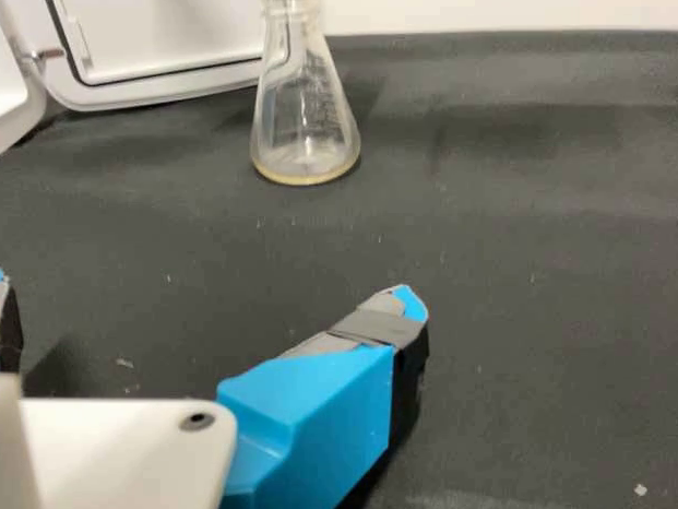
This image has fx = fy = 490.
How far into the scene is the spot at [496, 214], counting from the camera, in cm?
Approx. 28.8 cm
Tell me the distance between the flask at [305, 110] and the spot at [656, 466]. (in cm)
Approx. 24.9 cm
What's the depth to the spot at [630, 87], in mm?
Approx. 451 mm
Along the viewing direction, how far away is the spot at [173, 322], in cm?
Approx. 22.7 cm
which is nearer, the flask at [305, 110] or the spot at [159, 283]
The spot at [159, 283]
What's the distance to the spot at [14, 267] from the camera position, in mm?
Approx. 272 mm
